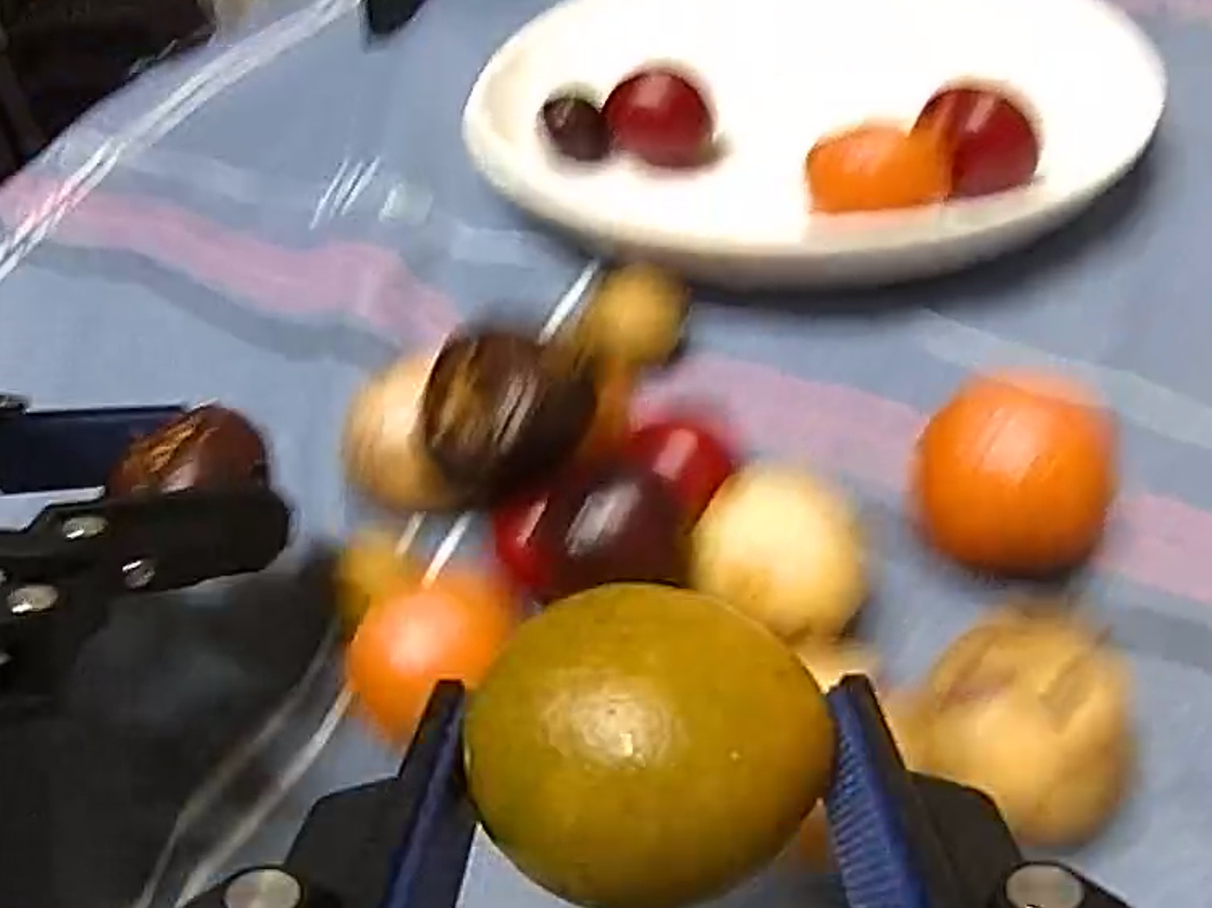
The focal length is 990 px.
Which one is more distant from the lens: the yellow-green fruit at pixel 649,744 or the white oval plate?
the white oval plate
I'd like to know the width of the yellow-green fruit at pixel 649,744.
35 mm
